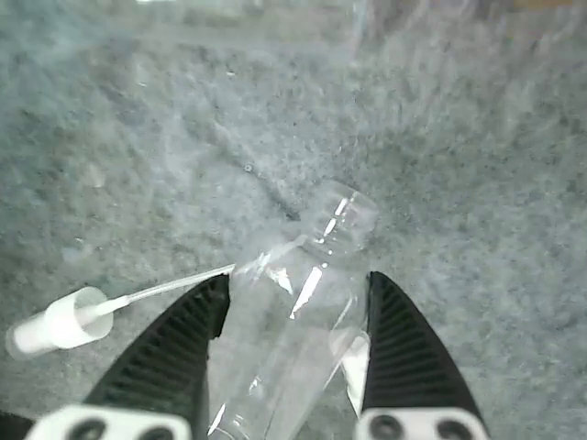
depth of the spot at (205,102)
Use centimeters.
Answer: It's 15.9 cm away.
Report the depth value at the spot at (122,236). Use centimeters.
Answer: 17.9 cm from the camera.
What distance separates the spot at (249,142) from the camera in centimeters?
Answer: That's 16.5 cm.
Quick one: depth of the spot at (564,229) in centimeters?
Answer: The depth is 17.5 cm.
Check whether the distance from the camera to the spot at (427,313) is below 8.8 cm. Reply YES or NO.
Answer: NO
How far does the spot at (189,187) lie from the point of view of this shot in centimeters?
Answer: Estimated at 17.1 cm.
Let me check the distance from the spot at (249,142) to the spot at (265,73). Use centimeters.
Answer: Close to 2.7 cm.
